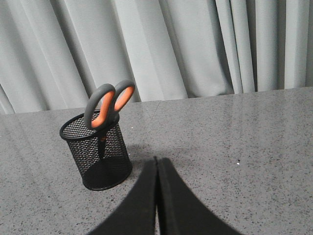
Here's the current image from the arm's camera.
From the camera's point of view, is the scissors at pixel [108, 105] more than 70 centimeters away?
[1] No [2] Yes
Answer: 1
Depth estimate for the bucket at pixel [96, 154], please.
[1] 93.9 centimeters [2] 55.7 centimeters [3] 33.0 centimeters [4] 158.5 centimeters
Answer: 3
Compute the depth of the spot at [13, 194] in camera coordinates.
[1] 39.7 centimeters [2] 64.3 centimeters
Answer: 1
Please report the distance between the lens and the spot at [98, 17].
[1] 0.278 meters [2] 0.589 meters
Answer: 2
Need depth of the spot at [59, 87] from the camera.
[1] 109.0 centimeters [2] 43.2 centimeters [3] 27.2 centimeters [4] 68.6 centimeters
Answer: 4
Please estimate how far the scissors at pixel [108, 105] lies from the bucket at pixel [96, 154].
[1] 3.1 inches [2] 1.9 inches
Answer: 1
